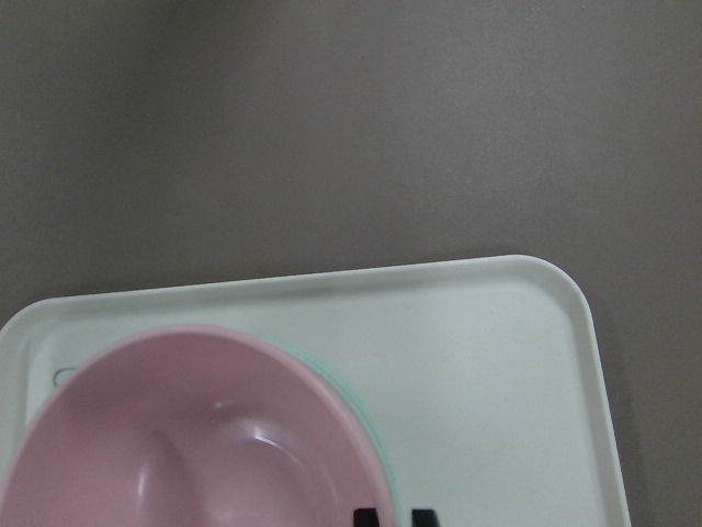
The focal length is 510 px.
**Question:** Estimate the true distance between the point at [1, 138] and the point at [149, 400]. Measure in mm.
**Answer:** 207 mm

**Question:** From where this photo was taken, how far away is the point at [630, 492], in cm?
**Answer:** I'd estimate 24.0 cm.

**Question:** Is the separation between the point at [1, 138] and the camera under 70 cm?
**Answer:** Yes.

